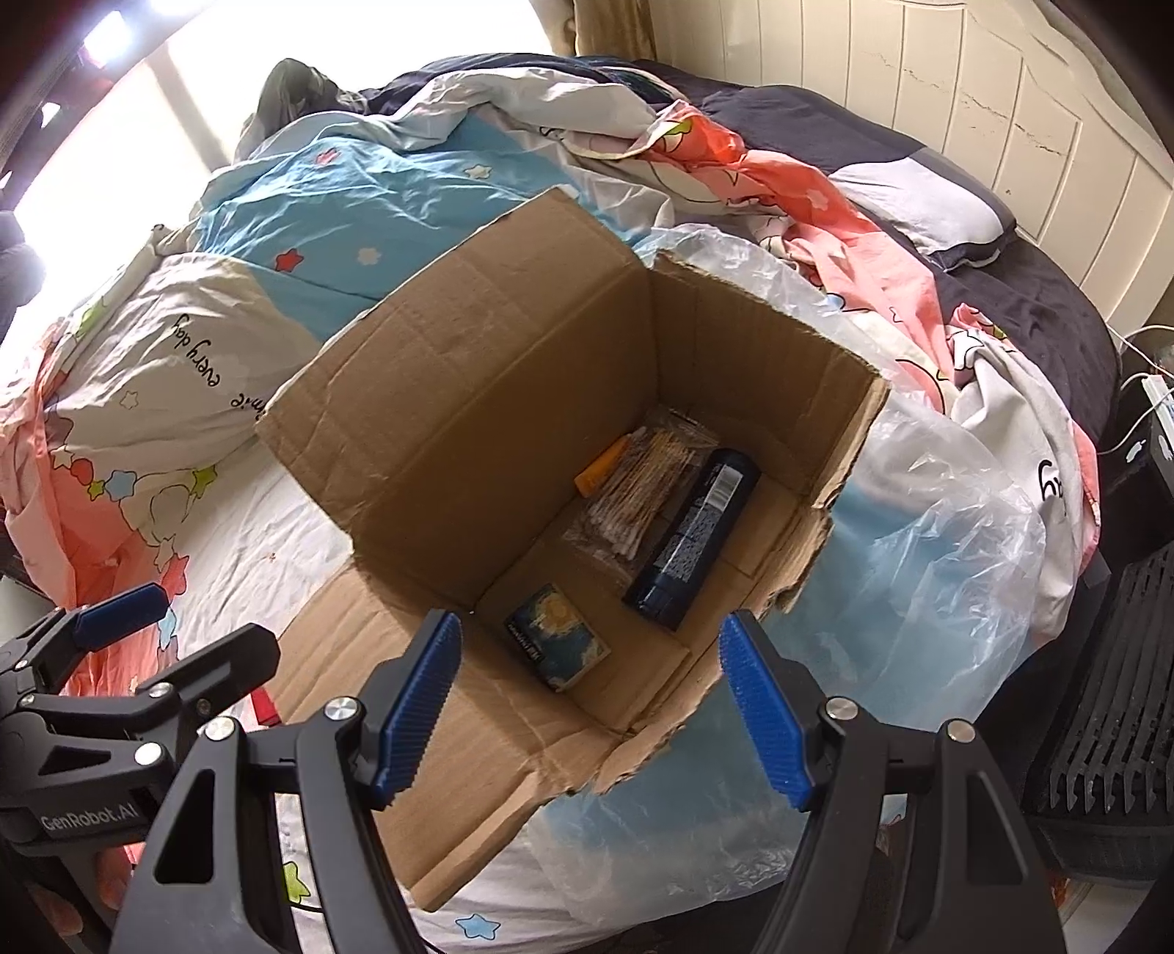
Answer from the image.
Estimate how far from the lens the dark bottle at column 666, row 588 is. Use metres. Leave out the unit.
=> 0.293
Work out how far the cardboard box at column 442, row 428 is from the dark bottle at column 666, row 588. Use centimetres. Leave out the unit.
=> 17.4
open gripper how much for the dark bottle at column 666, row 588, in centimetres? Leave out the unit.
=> 3.9
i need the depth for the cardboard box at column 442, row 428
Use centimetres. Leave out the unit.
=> 21.8
